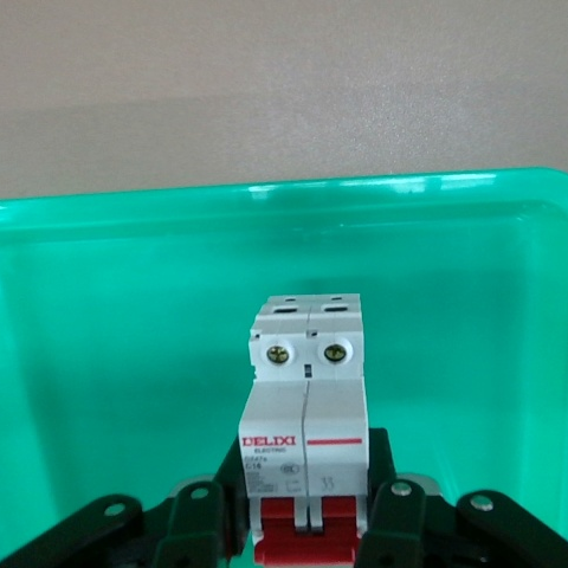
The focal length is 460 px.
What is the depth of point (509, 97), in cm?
22.3
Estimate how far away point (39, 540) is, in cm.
9.8
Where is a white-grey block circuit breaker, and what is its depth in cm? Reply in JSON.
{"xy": [304, 425], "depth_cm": 12.8}
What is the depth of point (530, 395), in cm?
25.7
